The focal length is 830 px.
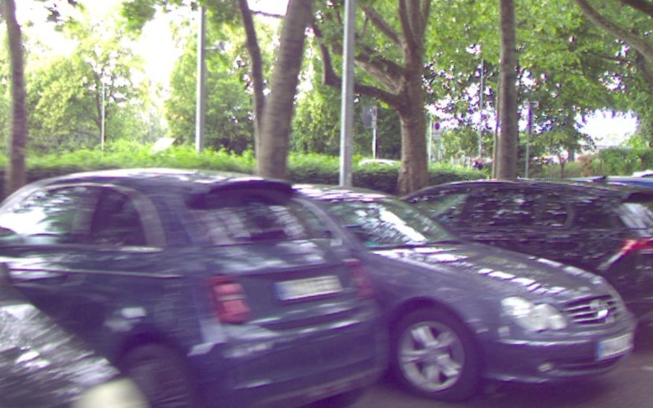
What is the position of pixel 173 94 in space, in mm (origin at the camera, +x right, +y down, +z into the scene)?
(-10152, -6991, 54642)

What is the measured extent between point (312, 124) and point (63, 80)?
27.8 metres

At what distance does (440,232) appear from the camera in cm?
713

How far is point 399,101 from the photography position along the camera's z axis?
1031 inches

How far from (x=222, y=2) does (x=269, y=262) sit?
24.2m

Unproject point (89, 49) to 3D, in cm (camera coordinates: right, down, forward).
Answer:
(-2003, -1266, 6836)

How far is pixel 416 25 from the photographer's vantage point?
2611 centimetres

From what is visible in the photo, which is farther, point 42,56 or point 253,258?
point 42,56

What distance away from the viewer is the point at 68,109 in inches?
2705

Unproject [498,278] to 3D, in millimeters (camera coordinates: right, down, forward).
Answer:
(1104, 474, 5986)

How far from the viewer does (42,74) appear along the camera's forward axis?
71.6m

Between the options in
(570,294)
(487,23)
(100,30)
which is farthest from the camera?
(100,30)

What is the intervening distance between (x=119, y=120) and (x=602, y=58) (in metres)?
38.6

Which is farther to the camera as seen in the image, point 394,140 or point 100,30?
point 100,30

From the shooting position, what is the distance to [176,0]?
28601mm

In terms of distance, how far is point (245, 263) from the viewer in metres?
4.40

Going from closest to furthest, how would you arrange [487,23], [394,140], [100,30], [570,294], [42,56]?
[570,294] → [487,23] → [394,140] → [100,30] → [42,56]

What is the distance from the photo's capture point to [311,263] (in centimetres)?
472

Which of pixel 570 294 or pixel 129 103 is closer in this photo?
pixel 570 294

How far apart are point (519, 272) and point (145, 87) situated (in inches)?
2590

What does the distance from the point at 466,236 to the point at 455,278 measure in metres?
1.35

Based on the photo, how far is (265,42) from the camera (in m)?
58.6

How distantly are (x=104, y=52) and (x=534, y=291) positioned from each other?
66.1 metres
